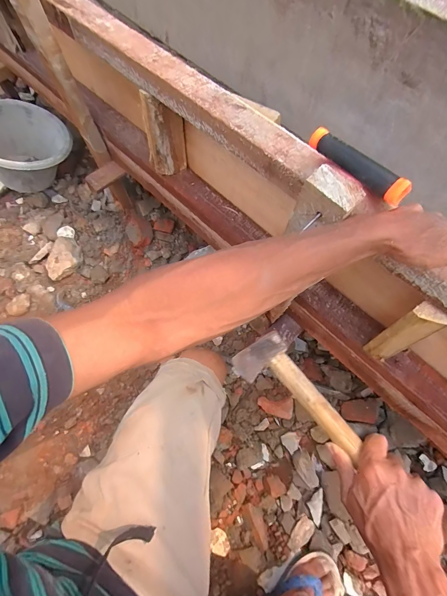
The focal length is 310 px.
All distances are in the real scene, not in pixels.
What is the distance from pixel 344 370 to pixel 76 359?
2.466ft

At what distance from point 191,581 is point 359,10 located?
0.88 meters

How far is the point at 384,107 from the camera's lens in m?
0.58

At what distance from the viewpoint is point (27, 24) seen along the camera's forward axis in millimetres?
551

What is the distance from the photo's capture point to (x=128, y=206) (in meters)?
1.00

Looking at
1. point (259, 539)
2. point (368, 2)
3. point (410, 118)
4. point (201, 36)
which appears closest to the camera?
point (368, 2)

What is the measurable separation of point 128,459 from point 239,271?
14.68 inches

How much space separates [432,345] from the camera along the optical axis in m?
0.49

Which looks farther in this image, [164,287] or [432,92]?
[432,92]

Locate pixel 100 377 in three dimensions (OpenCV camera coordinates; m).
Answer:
(-0.085, 0.055, 0.216)

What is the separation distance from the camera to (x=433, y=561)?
0.29m

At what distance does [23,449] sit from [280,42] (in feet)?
3.42

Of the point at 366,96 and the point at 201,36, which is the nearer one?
the point at 366,96

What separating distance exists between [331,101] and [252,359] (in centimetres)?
56.1

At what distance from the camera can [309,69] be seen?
0.63 metres

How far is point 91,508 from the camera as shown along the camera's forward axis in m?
0.44

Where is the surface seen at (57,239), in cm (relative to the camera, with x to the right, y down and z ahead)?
(-47.6, -16.9, 90.2)

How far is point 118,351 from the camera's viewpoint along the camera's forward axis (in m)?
0.22

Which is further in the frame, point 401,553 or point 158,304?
point 401,553

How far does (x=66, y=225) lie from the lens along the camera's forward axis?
0.91 m

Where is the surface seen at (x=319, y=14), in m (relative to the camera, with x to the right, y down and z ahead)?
(0.170, -0.503, 0.558)

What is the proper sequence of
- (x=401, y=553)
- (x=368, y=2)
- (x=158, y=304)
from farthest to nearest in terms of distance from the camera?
(x=368, y=2), (x=401, y=553), (x=158, y=304)

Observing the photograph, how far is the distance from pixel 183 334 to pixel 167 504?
13.43 inches
